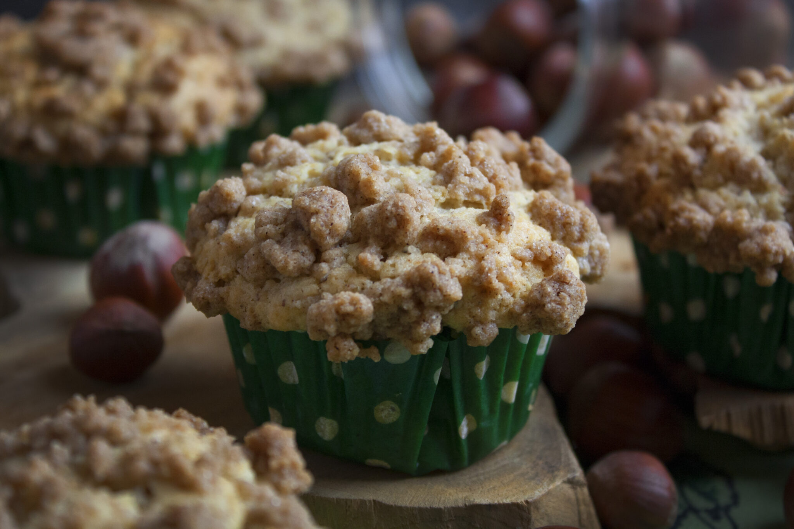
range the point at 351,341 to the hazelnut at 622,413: 7.4 centimeters.
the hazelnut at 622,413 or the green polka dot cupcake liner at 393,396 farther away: The hazelnut.
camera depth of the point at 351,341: 18.0 centimeters.
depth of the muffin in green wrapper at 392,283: 18.2 centimeters.
